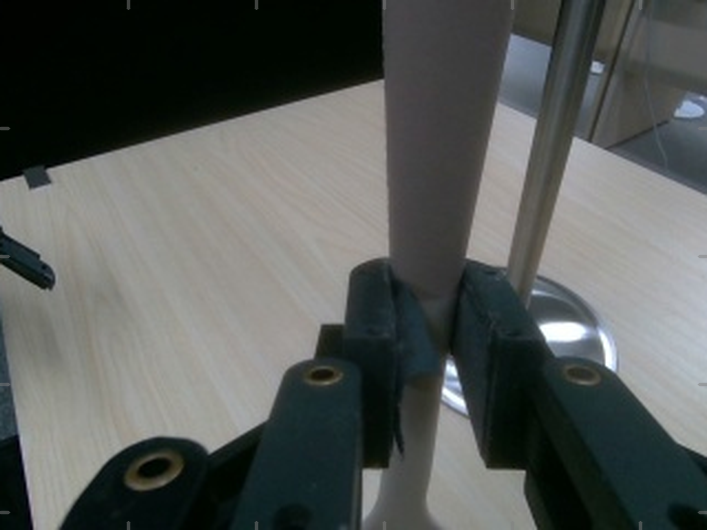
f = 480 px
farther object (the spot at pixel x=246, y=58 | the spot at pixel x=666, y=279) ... the spot at pixel x=246, y=58
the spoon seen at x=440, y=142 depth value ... 71mm
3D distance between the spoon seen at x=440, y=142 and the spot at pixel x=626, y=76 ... 2001mm
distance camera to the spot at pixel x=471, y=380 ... 84mm
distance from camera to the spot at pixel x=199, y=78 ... 901mm
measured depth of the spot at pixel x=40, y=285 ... 329mm
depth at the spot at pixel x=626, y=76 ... 1684mm
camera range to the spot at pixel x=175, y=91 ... 876mm
